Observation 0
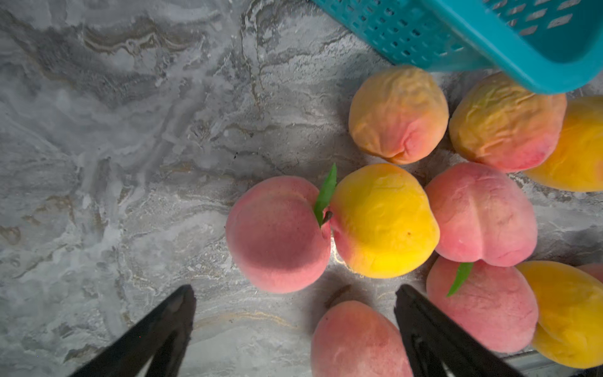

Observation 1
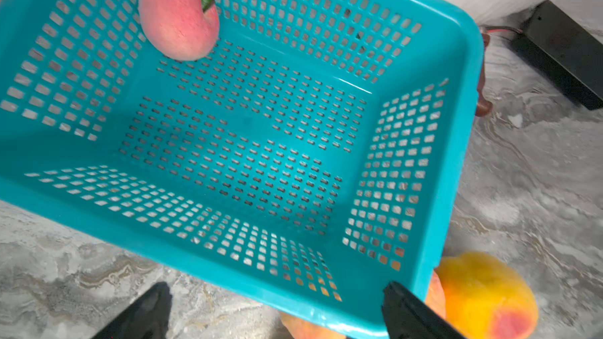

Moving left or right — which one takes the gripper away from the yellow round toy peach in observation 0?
left
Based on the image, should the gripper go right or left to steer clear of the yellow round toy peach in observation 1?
left
